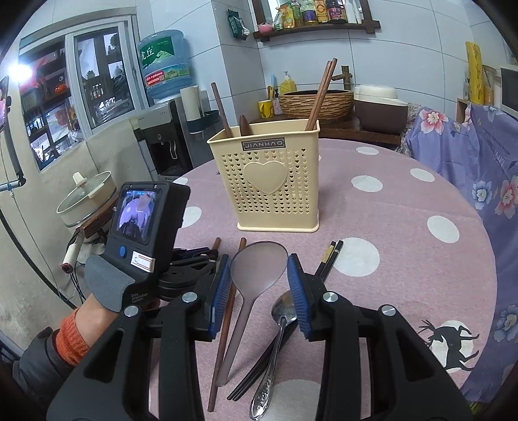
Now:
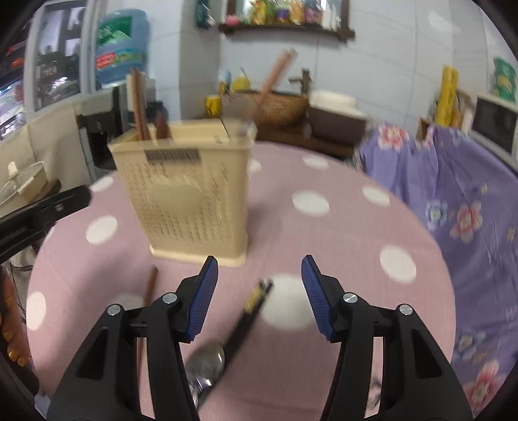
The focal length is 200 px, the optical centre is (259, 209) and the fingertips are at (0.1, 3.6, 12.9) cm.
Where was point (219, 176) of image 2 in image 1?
[299, 158]
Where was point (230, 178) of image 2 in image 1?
[308, 159]
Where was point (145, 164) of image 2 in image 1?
[241, 152]
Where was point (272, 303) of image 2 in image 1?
[343, 257]
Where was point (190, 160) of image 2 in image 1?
[277, 146]
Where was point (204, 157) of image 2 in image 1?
[288, 144]
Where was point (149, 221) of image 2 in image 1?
[241, 200]
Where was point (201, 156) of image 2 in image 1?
[285, 142]
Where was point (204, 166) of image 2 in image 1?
[288, 151]
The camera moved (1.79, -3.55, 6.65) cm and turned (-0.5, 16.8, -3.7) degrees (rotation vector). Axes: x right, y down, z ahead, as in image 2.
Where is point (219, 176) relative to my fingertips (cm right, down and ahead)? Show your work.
Same point in image 1: (299, 158)
Lens distortion: too large to triangulate
Depth ~ 16.3 cm
Right of the camera = (x - centre x) * depth / focal length = (219 - 259) * 16.3 / 200 = -3.3 cm
Down from the camera = (y - centre y) * depth / focal length = (176 - 209) * 16.3 / 200 = -2.7 cm
From the fingertips = (right, down, depth) - fingertips = (-3.3, -2.7, 16.3) - (0.1, 3.6, 12.9) = (-3.4, -6.3, 3.4) cm
Between the fingers? no
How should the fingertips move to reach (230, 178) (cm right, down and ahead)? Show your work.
Same point in image 1: (308, 159)
Lens distortion: too large to triangulate
Depth ~ 16.5 cm
Right of the camera = (x - centre x) * depth / focal length = (230 - 259) * 16.5 / 200 = -2.4 cm
Down from the camera = (y - centre y) * depth / focal length = (178 - 209) * 16.5 / 200 = -2.6 cm
From the fingertips = (right, down, depth) - fingertips = (-2.4, -2.6, 16.5) - (0.1, 3.6, 12.9) = (-2.5, -6.2, 3.6) cm
Between the fingers? no
